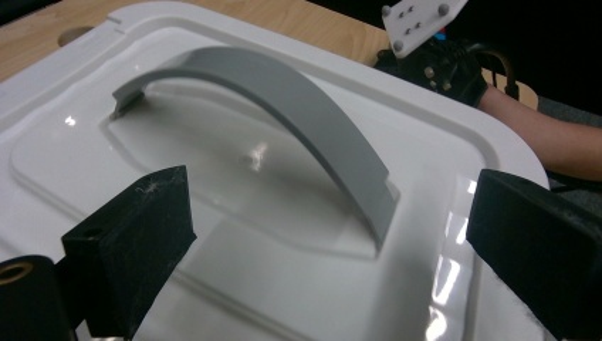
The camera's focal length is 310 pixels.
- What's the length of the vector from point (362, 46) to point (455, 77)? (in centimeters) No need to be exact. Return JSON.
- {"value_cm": 21}
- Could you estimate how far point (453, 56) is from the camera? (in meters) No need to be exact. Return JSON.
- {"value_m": 0.21}
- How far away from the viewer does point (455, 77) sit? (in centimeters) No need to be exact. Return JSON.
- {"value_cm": 22}
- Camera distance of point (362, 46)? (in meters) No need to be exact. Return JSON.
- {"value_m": 0.41}
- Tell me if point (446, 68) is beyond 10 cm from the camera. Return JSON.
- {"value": true}
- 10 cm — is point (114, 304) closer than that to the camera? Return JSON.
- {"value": true}
